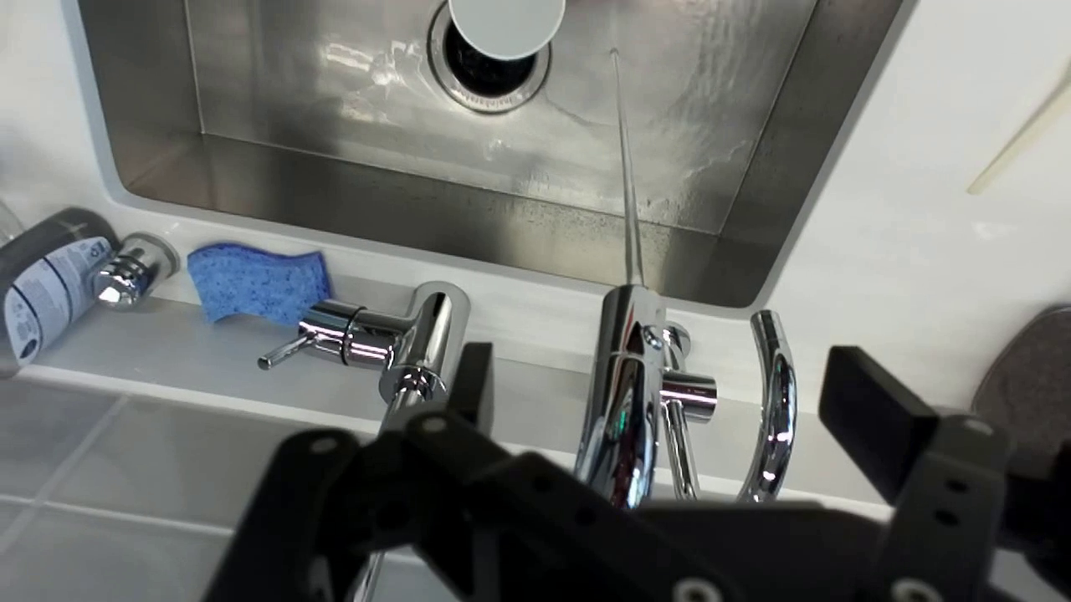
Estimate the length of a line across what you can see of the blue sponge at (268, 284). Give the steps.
Real span ≈ 11.1 cm
Endpoints: (193, 281), (329, 288)
Apparent span = √((329 − 193)² + (288 − 281)²) = 136 px
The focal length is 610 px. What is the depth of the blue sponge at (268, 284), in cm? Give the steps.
Depth = focal length × real span ÷ apparent span = 610 × 11.1 ÷ 136 = 49.8 cm
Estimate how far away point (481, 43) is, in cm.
48.0
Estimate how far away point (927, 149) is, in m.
0.46
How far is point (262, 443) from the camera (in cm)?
47.5
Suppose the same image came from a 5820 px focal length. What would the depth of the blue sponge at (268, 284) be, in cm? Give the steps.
Depth = focal length × real span ÷ apparent span = 5820 × 11.1 ÷ 136 = 475.0 cm
